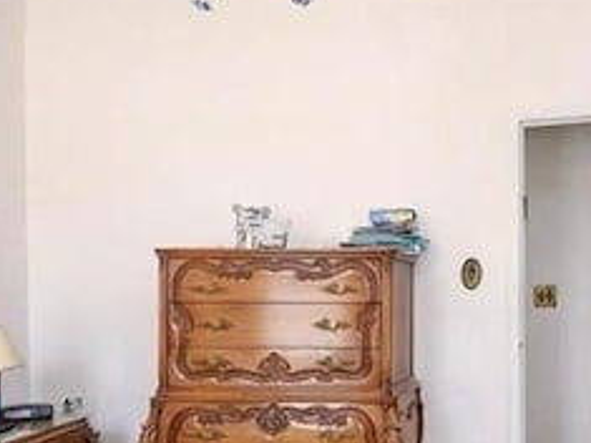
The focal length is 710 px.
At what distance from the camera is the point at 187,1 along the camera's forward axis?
349 cm

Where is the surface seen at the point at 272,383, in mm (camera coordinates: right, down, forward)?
(-75, 622, 2692)

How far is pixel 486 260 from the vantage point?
3.08 metres

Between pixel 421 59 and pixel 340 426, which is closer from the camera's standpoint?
pixel 340 426

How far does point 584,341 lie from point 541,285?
395mm

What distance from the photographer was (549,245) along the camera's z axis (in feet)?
12.5

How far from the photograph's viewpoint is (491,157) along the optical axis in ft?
10.3

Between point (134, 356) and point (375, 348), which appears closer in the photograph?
point (375, 348)

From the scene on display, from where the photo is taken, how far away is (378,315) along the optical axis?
8.74ft

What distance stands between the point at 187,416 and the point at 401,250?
105cm

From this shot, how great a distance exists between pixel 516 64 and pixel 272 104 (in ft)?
3.61

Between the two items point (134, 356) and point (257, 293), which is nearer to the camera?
point (257, 293)

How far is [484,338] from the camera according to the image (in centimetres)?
304

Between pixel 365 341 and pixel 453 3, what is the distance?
1589mm

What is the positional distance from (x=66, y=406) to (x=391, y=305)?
137 centimetres

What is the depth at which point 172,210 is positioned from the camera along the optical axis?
3393 mm

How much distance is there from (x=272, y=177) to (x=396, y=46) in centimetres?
80

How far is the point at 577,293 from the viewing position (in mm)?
3738

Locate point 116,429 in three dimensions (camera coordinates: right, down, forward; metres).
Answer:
(-0.79, 0.95, 3.31)

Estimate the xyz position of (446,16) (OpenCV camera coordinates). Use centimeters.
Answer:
(69, -90, 324)

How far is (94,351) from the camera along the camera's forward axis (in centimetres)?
337
